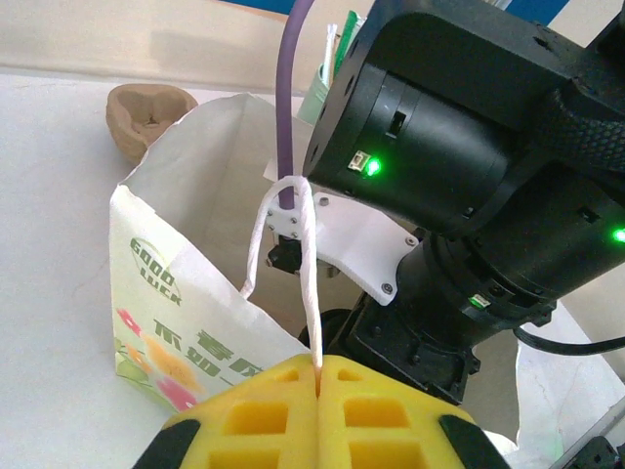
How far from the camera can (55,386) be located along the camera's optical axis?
32.7 centimetres

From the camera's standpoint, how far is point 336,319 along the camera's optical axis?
28.3 centimetres

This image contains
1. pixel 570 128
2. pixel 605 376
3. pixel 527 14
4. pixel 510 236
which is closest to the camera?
pixel 570 128

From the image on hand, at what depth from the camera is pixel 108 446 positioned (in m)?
0.319

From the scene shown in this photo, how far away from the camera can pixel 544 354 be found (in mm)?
598

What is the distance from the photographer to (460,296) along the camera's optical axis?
0.526 feet

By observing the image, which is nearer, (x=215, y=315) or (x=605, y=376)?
(x=215, y=315)

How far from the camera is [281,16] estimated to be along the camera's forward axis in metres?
0.641

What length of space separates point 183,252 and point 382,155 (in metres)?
0.096

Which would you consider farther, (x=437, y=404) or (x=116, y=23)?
(x=116, y=23)

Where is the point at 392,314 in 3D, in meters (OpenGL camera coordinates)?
(0.039, -0.040, -0.190)

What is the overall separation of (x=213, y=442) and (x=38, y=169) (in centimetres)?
49.7

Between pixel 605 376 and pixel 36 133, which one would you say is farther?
pixel 605 376

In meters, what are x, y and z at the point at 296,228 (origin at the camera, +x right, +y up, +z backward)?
(-0.008, 0.003, -0.190)

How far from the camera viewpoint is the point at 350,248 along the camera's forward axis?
7.81 inches

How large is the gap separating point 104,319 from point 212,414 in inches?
14.41

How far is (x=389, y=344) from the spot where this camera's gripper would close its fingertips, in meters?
0.095

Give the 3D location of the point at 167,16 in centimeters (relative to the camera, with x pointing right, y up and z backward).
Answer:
(-21.7, 32.4, -56.6)

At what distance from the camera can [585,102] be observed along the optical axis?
0.095 metres

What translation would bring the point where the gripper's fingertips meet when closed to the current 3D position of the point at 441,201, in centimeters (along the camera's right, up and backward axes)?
(3.8, 4.5, -2.4)

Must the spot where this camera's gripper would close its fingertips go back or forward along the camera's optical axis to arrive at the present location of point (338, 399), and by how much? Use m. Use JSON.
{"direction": "back", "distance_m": 0.023}

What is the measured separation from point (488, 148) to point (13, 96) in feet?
1.941

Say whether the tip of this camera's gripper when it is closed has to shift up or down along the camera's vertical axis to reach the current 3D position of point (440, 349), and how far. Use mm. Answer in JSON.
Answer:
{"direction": "down", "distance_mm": 21}

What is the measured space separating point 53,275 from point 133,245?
27.9 cm

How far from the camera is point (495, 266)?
0.144 metres

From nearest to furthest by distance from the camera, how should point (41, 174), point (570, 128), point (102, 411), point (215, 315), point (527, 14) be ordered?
point (570, 128) → point (215, 315) → point (102, 411) → point (41, 174) → point (527, 14)

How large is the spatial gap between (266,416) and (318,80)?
19.41 inches
